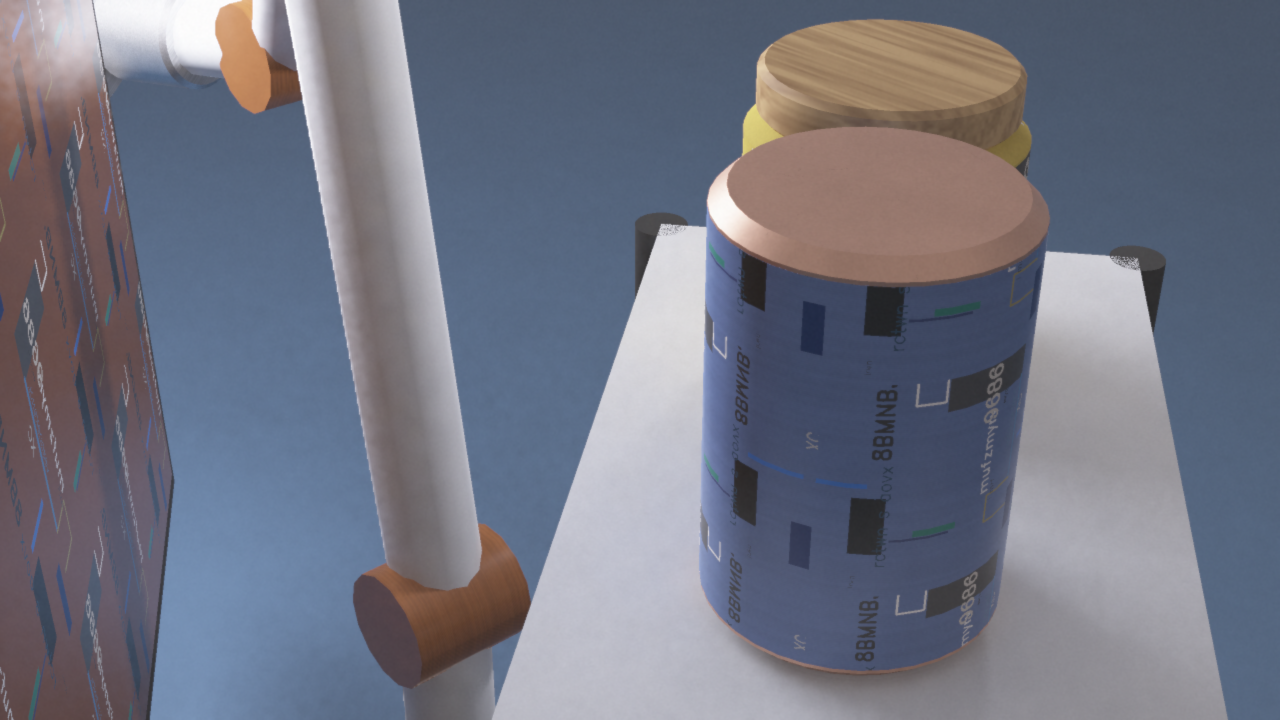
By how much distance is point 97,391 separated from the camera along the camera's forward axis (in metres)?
0.758

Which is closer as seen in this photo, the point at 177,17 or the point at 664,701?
the point at 664,701

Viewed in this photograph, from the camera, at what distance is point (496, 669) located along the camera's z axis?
3.464 feet

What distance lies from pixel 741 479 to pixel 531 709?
2.81 inches

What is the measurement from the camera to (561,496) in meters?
1.215

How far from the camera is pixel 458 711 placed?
33.97 inches

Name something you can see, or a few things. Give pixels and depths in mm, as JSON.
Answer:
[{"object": "can", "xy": [864, 392], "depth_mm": 354}]

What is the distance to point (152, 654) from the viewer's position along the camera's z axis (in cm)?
85.0

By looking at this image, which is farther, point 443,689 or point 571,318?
point 571,318

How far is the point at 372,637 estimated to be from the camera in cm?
85.3

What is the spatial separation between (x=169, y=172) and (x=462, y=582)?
0.989 meters

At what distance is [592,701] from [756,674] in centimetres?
3.9

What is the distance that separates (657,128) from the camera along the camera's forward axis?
1.790 metres

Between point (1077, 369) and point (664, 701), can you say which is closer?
point (664, 701)

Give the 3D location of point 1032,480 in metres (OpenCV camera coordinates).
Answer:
(0.107, 0.033, 0.467)

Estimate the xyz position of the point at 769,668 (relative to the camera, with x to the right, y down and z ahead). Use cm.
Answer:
(3.0, 7.2, 40.0)

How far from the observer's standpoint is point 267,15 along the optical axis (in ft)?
2.817

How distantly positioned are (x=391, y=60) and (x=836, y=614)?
0.419 metres
